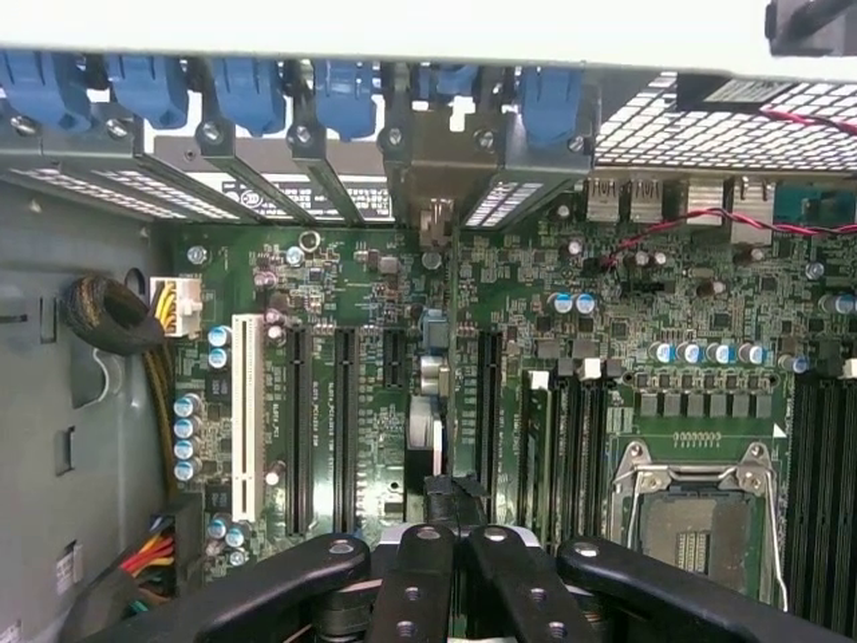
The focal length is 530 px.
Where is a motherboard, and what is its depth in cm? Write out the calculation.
Location: (608, 382)
Opposite edges: (177, 374), (793, 405)
Size in the image = sqrt((793 - 177)^2 + (405 - 374)^2) = 617 px
Physical size ≈ 27.3 cm
Distance from the camera = focal length * physical size / size in the image = 530 * 27.3 / 617 = 23.5 cm
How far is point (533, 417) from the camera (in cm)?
23.1
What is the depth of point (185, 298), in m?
0.208
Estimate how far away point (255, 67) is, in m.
0.101
